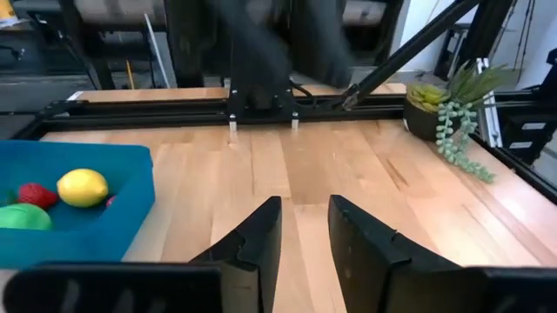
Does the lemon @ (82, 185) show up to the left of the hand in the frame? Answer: Yes
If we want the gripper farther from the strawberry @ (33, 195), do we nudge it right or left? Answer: right
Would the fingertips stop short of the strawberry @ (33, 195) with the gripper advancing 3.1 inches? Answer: Yes
